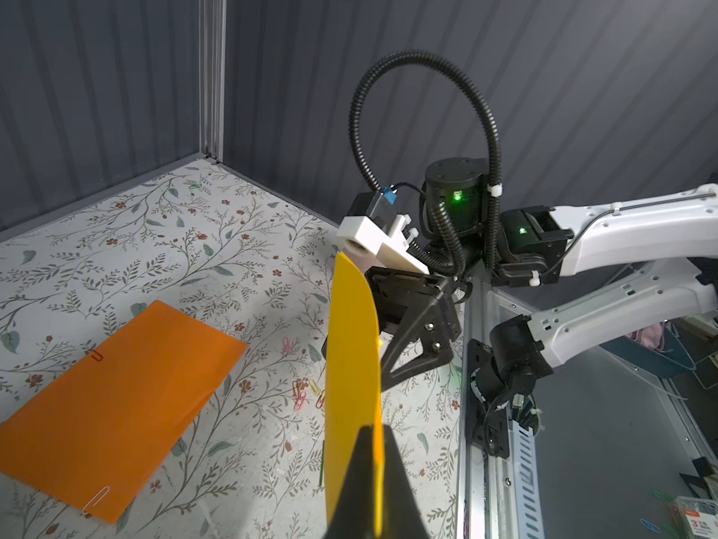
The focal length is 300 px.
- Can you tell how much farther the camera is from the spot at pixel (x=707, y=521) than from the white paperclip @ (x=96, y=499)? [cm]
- 14.0 centimeters.
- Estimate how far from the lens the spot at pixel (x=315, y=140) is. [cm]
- 71.0 centimeters.
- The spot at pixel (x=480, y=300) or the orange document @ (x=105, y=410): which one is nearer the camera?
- The orange document @ (x=105, y=410).
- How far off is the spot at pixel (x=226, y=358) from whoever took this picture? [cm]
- 43.0 centimeters.
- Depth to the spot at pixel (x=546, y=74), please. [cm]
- 50.8 centimeters.
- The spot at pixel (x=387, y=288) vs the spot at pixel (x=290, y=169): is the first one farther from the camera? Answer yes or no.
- No.
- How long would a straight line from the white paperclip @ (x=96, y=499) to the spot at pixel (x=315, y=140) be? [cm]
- 65.3 centimeters.
